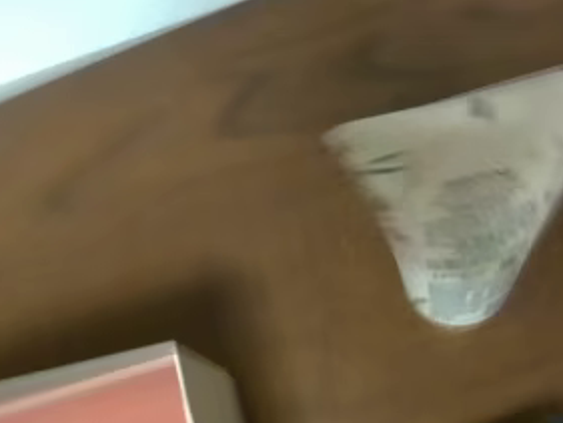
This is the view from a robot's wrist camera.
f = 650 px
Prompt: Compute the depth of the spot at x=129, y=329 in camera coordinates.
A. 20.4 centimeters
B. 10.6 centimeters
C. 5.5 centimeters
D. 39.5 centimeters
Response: D

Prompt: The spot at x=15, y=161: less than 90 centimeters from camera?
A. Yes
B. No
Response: A

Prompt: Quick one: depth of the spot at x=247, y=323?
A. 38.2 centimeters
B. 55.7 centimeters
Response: A

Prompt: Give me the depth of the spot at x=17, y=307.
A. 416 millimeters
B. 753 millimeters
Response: A

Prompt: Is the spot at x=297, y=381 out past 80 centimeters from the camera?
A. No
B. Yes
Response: A

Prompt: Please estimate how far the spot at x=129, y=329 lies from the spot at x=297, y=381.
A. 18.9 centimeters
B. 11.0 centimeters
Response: B

